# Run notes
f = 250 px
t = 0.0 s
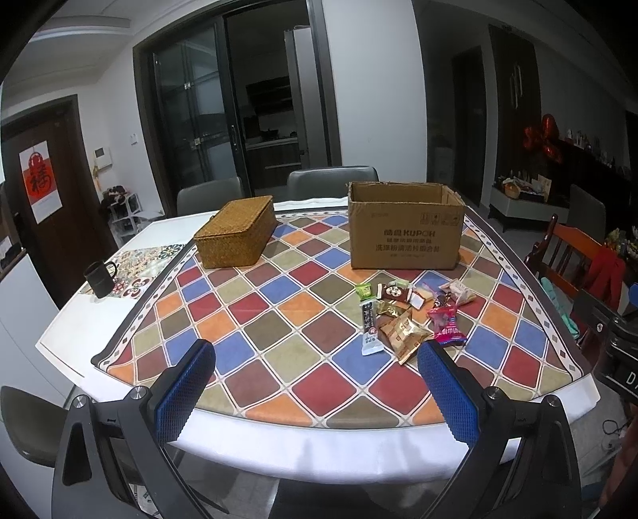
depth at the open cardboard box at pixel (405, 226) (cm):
44.2
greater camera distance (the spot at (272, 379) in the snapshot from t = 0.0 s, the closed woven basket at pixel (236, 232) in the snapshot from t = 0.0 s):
closed woven basket at pixel (236, 232) in the snapshot from t = 0.0 s
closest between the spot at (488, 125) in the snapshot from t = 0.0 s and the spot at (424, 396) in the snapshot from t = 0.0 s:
spot at (424, 396) in the snapshot from t = 0.0 s
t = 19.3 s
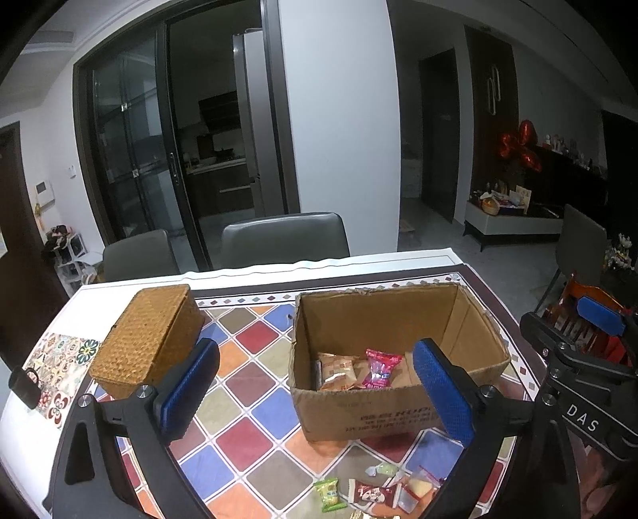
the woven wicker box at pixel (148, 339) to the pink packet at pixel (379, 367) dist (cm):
38.2
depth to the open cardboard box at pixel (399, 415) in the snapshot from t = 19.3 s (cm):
22.4
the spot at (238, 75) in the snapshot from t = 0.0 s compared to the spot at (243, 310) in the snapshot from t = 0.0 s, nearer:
spot at (243, 310) in the snapshot from t = 0.0 s
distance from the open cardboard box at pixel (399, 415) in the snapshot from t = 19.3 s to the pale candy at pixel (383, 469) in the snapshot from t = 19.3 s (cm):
9.2
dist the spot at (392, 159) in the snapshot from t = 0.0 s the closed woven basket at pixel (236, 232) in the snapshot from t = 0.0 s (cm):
134.3
